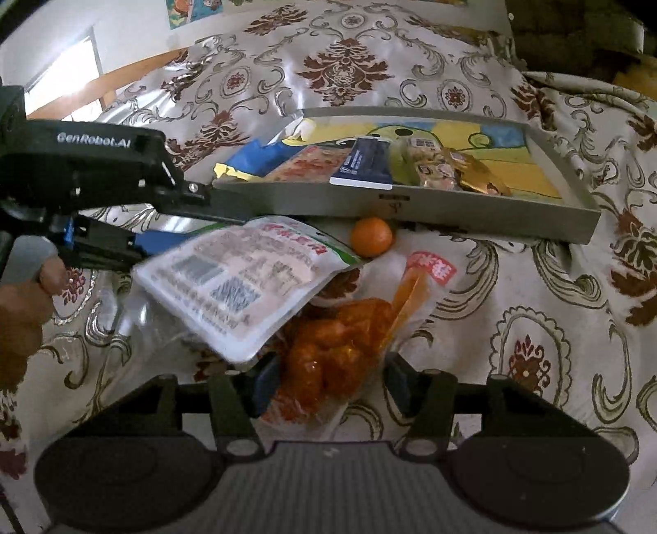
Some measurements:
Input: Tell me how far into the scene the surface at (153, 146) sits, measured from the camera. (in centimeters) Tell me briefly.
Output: 9.4 cm, roughly.
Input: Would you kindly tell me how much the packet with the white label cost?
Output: I'm sorry, but the photo doesn't show what that packet cost.
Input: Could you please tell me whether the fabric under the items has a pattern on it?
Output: Yes, the fabric has a floral and swirling pattern.
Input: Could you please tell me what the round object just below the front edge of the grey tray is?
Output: A small orange fruit
